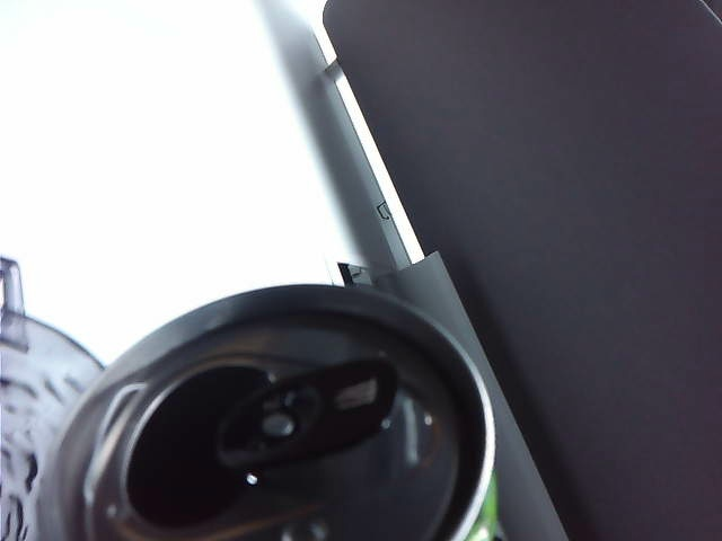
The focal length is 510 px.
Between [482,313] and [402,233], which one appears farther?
[402,233]

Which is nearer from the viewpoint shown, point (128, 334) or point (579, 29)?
point (128, 334)

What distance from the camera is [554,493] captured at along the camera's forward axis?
42.0cm

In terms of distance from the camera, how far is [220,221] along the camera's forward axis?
358 mm

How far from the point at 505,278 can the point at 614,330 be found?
0.100 metres

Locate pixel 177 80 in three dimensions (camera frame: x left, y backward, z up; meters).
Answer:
(0.151, -0.409, 0.150)

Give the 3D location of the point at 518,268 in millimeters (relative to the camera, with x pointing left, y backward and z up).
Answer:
(-137, -465, 0)

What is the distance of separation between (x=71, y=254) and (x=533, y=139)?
38.7cm

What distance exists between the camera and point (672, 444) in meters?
0.377

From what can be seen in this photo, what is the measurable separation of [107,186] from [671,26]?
444mm

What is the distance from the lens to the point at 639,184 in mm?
418

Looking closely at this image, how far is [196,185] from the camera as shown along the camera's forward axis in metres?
0.359

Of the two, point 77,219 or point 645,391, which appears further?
point 645,391

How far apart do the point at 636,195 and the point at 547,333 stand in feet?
0.437

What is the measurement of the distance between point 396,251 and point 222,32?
0.916ft

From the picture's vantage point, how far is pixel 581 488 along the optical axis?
1.345ft

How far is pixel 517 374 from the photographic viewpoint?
17.81 inches

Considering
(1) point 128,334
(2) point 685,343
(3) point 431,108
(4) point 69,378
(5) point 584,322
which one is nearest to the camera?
(4) point 69,378

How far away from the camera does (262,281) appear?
0.358 meters

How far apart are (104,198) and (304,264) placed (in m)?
0.156

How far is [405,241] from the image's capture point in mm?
551

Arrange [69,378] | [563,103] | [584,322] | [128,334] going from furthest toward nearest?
1. [563,103]
2. [584,322]
3. [128,334]
4. [69,378]

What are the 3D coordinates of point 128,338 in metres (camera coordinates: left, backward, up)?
(0.120, -0.258, -0.035)
